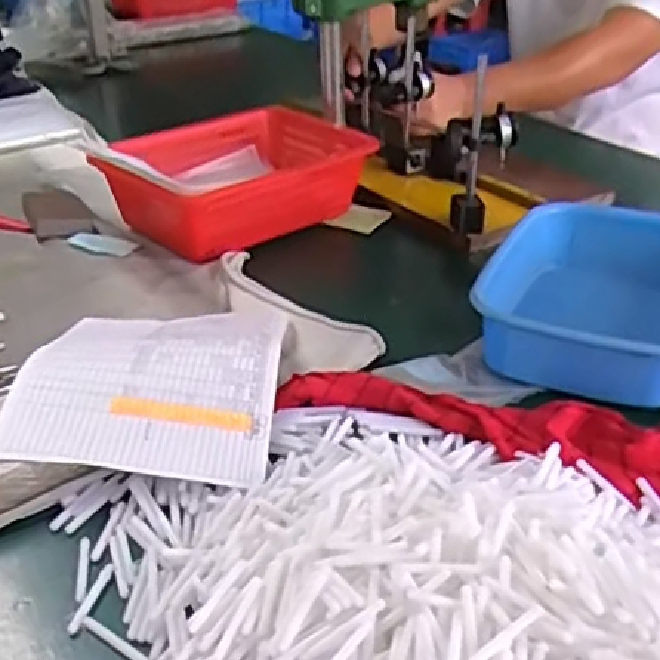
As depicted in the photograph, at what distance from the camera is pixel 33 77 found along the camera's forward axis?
162.2cm

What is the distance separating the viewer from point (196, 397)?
0.660 m

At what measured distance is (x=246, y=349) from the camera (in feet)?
2.345

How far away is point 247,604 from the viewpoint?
0.487 meters

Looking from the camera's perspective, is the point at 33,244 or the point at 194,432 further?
the point at 33,244

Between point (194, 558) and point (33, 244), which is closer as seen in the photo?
point (194, 558)

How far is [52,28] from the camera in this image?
5.825 feet

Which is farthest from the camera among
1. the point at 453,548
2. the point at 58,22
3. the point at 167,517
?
the point at 58,22

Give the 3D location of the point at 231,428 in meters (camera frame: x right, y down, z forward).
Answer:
(-0.077, 0.077, 0.646)

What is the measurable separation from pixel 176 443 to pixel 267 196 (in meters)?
0.400

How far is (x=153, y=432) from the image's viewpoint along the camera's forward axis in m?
0.633

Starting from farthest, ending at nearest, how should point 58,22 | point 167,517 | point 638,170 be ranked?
point 58,22 > point 638,170 > point 167,517

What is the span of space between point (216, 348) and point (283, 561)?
25.0 centimetres

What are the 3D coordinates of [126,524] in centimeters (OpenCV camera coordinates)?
(-14.4, 13.7, 57.4)

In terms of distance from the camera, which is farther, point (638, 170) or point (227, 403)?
point (638, 170)

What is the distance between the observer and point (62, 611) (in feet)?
1.666

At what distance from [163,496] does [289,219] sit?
0.479 m

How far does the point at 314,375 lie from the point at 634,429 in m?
0.263

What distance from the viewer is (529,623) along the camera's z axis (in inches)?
17.95

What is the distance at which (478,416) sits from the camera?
668 mm

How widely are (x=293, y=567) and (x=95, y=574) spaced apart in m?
0.138

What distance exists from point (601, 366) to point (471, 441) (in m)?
0.151

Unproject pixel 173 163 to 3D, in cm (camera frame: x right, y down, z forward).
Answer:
(-19.9, -20.8, 108.1)
